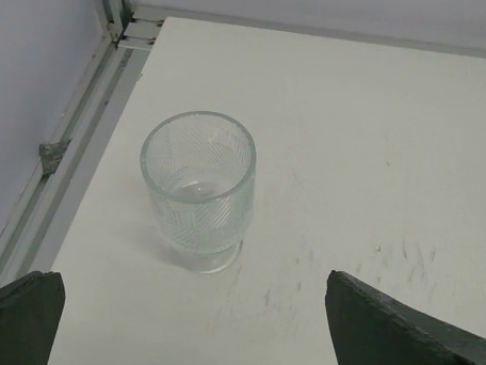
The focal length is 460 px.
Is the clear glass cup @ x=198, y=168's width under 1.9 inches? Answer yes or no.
no
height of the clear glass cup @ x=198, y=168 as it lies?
It stands 4.3 inches high.
